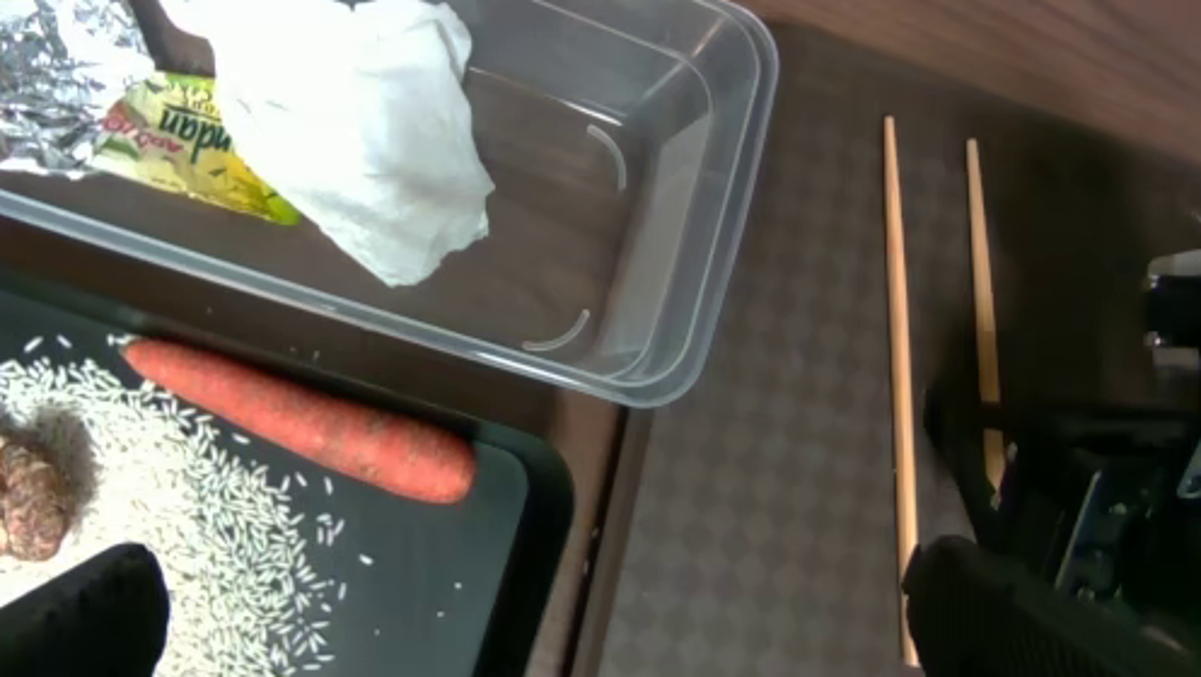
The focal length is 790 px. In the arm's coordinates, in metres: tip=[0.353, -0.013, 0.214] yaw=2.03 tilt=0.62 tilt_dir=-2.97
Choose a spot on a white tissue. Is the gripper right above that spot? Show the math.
White tissue: pixel (344, 105)
Spot straight below the gripper: (430, 465)
Offset right in the picture ~ -0.036 m
Offset up in the picture ~ 0.133 m
Picture right, in the arm's axes = (cos(yaw), sin(yaw)) = (cos(2.03), sin(2.03)) = (-0.443, 0.896)
Picture up, in the arm's axes = (-sin(yaw), cos(yaw)) = (-0.896, -0.443)
Move = offset right * picture right + offset up * picture up = -0.036 * (-0.443, 0.896) + 0.133 * (-0.896, -0.443) = (-0.103, -0.091) m
Target = tip + move = (0.353, -0.013) + (-0.103, -0.091) = (0.250, -0.104) m
Distance to move = sqrt((-0.103)**2 + (-0.091)**2) = 0.137 m
Lined up (within 0.02 m)? 0.137 >= 0.02, so no
